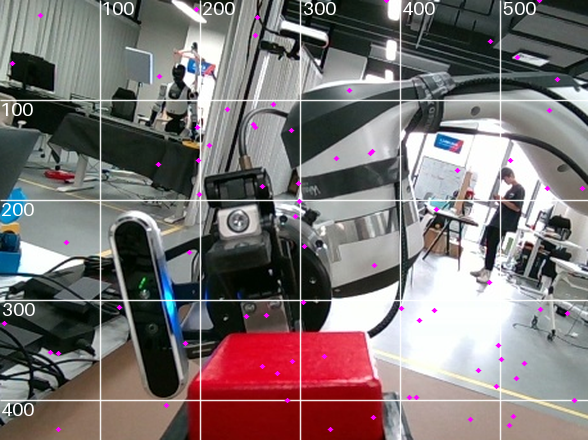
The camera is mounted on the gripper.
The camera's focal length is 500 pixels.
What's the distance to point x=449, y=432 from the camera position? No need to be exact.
~1.04 m
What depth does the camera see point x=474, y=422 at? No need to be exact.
~1.12 m
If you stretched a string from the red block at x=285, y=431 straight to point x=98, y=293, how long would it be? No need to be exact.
~1.09 m
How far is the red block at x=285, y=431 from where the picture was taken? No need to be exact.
~0.13 m
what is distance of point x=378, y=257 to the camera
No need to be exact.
~0.41 m
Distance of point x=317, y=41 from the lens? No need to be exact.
~1.22 m
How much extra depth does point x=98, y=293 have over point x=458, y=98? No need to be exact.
~0.71 m
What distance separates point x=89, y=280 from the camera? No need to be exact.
~1.18 m
